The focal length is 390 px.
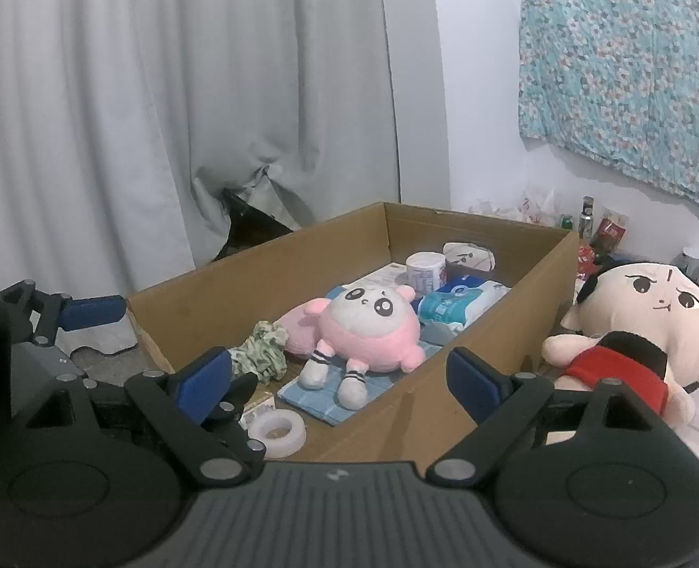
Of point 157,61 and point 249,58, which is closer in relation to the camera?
point 157,61

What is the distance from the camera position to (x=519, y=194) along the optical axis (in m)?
1.678

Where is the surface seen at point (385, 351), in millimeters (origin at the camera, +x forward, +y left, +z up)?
(345, -32, -59)

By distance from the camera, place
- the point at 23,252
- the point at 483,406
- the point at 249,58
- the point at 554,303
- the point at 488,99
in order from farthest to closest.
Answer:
the point at 488,99
the point at 249,58
the point at 23,252
the point at 554,303
the point at 483,406

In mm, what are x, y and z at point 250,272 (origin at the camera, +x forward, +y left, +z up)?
(424, 108, 13)

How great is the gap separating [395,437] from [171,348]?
0.277 meters

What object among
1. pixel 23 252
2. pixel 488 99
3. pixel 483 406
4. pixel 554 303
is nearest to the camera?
pixel 483 406

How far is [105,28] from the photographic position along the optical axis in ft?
2.539

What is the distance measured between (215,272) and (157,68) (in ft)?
3.312

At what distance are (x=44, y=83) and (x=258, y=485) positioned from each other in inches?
48.47

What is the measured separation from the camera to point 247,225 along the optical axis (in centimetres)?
150.8

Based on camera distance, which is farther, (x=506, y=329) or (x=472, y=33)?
(x=472, y=33)

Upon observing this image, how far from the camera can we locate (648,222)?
4.183 feet

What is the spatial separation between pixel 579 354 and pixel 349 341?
199 mm

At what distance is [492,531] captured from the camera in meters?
0.045

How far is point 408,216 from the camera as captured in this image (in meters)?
0.543

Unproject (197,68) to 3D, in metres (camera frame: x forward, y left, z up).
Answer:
(1.097, 0.502, 0.715)

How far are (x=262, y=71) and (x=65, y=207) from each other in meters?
0.823

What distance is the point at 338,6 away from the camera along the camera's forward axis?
1291 millimetres

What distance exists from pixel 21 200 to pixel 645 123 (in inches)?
87.92

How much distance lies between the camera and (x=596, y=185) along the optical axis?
1.440m

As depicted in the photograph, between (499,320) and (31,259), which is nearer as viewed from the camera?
(499,320)

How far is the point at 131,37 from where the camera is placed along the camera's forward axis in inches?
32.95
